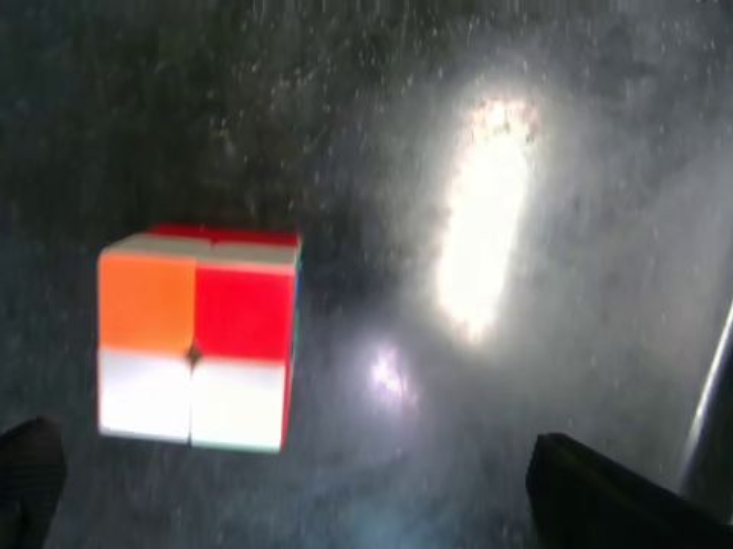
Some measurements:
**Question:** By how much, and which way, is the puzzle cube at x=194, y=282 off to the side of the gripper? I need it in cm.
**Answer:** left: 2.8 cm

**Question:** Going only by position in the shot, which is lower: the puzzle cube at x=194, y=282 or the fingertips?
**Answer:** the fingertips

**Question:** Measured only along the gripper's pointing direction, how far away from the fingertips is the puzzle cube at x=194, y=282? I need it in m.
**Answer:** 0.037 m

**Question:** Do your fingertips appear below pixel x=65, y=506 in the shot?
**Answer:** no

